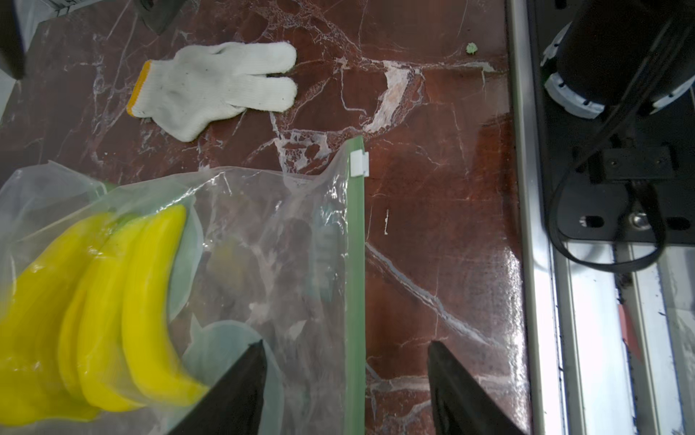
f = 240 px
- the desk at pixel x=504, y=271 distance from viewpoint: 15 cm
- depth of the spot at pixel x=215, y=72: 25 cm
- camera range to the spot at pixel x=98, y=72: 34 cm
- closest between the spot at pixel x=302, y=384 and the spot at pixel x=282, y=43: The spot at pixel x=302, y=384
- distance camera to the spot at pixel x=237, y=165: 23 cm
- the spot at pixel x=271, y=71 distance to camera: 24 cm
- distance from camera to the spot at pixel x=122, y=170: 28 cm
